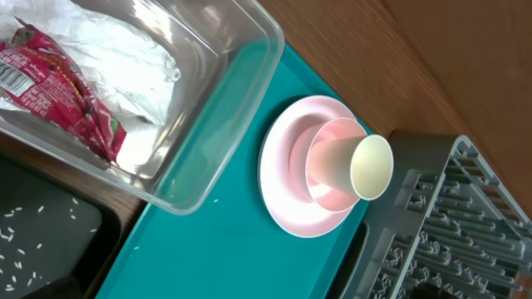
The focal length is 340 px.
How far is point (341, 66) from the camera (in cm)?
48.1
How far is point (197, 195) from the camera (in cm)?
27.5
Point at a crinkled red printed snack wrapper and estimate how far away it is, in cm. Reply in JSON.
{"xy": [22, 67], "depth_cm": 24.1}
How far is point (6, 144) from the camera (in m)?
0.29
